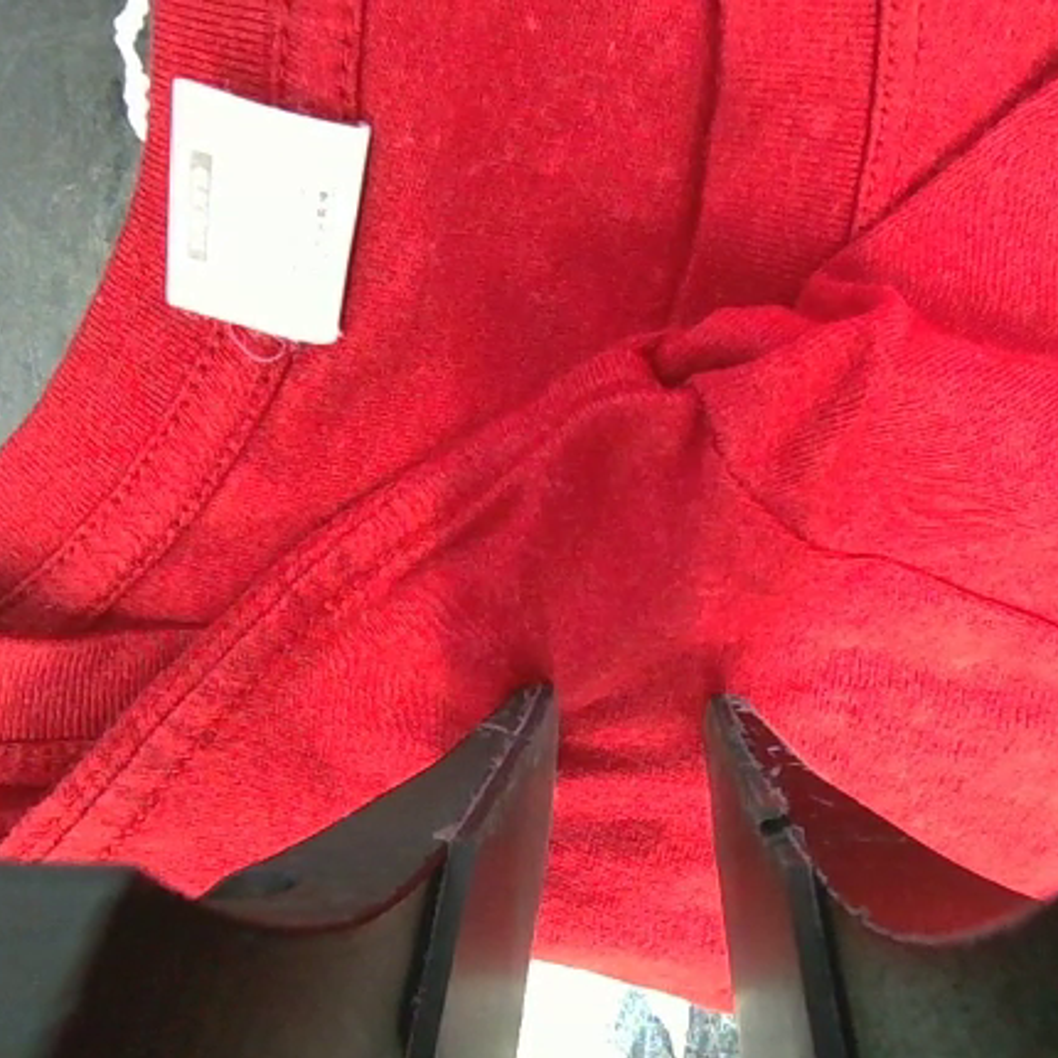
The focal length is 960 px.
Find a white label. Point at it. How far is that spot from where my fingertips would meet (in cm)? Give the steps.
Where the fingertips would meet: pixel (623, 724), depth ≈ 14.9 cm
White label: pixel (264, 185), depth ≈ 11.1 cm
Forward = object depth - fingertip depth = 11.1 - 14.9 = -3.8 cm
Right of the fingertips ≈ -4.1 cm
Down from the fingertips ≈ -6.7 cm
Total distance = √(forward² + right² + down²) = √((-3.8)² + (-4.1)² + (-6.7)²) = 8.7 cm
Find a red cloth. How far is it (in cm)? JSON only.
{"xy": [918, 375], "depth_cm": 12.0}
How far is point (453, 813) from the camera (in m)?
0.10
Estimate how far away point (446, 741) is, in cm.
14.4
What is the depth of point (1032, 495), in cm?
12.6
